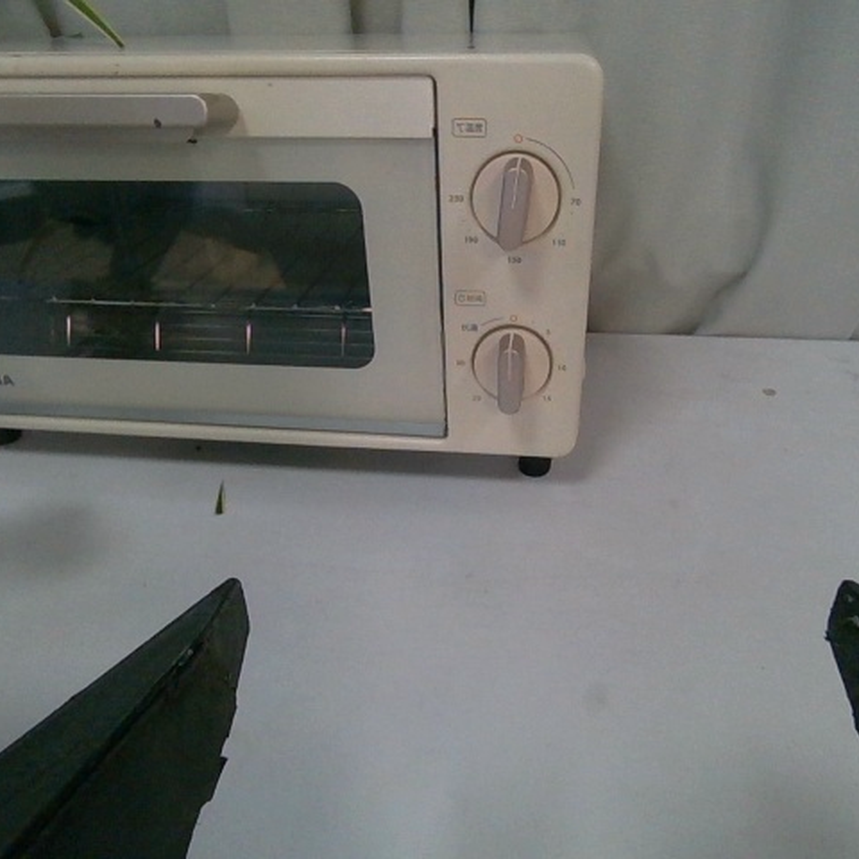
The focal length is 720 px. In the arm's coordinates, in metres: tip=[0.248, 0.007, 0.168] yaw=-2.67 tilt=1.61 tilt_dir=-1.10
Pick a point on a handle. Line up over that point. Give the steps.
Handle: pixel (56, 108)
Spot straight below the gripper: below the picture
Error right in the picture ≈ -0.162 m
Error up in the picture ≈ 0.217 m
Picture right, in the arm's axes = (cos(yaw), sin(yaw)) = (cos(-2.67), sin(-2.67)) = (-0.891, -0.454)
Picture up, in the arm's axes = (-sin(yaw), cos(yaw)) = (0.454, -0.891)
Move = error right * picture right + error up * picture up = -0.162 * (-0.891, -0.454) + 0.217 * (0.454, -0.891) = (0.243, -0.120) m
Target = tip + move = (0.248, 0.007) + (0.243, -0.120) = (0.491, -0.113) m
Distance to move = sqrt(0.243^2 + (-0.120)^2) = 0.271 m
Lined up before moving (within 0.02 m)? 0.271 >= 0.02, so no
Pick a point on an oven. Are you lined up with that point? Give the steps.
Oven: pixel (403, 269)
Spot straight below the gripper: below the picture
Error right in the picture ≈ -0.036 m
Error up in the picture ≈ 0.229 m
Picture right, in the arm's axes = (cos(yaw), sin(yaw)) = (cos(-2.67), sin(-2.67)) = (-0.891, -0.454)
Picture up, in the arm's axes = (-sin(yaw), cos(yaw)) = (0.454, -0.891)
Move = error right * picture right + error up * picture up = -0.036 * (-0.891, -0.454) + 0.229 * (0.454, -0.891) = (0.136, -0.188) m
Target = tip + move = (0.248, 0.007) + (0.136, -0.188) = (0.384, -0.181) m
Distance to move = sqrt(0.136^2 + (-0.188)^2) = 0.232 m
Lined up (within 0.02 m)? 0.232 >= 0.02, so no
